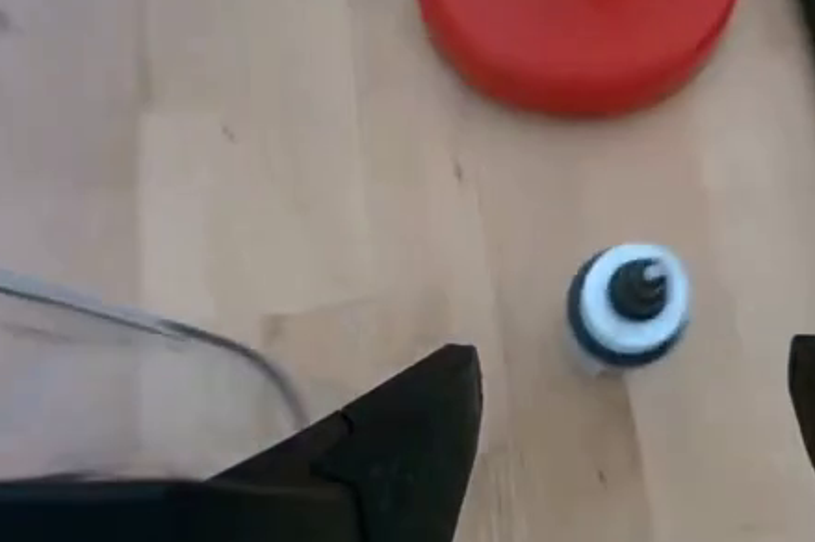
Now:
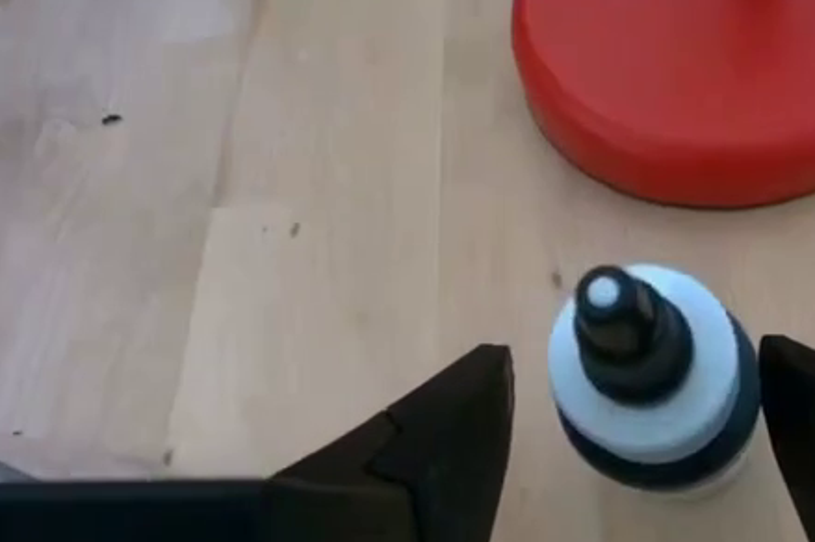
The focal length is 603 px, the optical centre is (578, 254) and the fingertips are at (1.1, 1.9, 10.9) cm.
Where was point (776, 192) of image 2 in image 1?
[621, 109]
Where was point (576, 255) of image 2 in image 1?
[474, 156]
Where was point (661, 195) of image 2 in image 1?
[538, 111]
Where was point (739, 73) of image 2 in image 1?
[594, 19]
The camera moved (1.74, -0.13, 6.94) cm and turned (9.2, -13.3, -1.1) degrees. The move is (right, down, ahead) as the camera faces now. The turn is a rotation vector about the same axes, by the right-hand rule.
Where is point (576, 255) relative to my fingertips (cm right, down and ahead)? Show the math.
Match in image 1: (474, 156)
Lens distortion: small
Without the rotation = (474, 156) rotated by (-9.2, 13.3, 1.1) degrees = (617, 254)
Disparity in x = 617 - 576 = 41 px
Pixels from centre = 617 - 578 = 39 px
Depth = (focal length * move right - pixels from centre * move ahead) / disparity = (603 * 1.74 - 39 * 6.94) / 41 = (1049.22 - 270.66) / 41 = 778.56 / 41 = 19.0 cm
Right of the camera = (x - centre x) * depth / focal length = (576 - 578) * 19.0 / 603 = -0.1 cm
Down from the camera = (y - centre y) * depth / focal length = (255 - 254) * 19.0 / 603 = 0.0 cm
From the fingertips = (right, down, depth) - fingertips = (-0.1, 0.0, 19.0) - (1.1, 1.9, 10.9) = (-1.2, -1.9, 8.1) cm
Between the fingers? no
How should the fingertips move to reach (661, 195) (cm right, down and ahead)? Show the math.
Match in image 1: (538, 111)
Lens distortion: small
Without the rotation = (538, 111) rotated by (-9.2, 13.3, 1.1) degrees = (680, 210)
Disparity in x = 680 - 661 = 19 px
Pixels from centre = 680 - 578 = 102 px
Depth = (focal length * move right - pixels from centre * move ahead) / disparity = (603 * 1.74 - 102 * 6.94) / 19 = (1049.22 - 707.88) / 19 = 341.34 / 19 = 18.0 cm
Right of the camera = (x - centre x) * depth / focal length = (661 - 578) * 18.0 / 603 = 2.5 cm
Down from the camera = (y - centre y) * depth / focal length = (195 - 254) * 18.0 / 603 = -1.8 cm
From the fingertips = (right, down, depth) - fingertips = (2.5, -1.8, 18.0) - (1.1, 1.9, 10.9) = (1.4, -3.7, 7.1) cm
Between the fingers? no
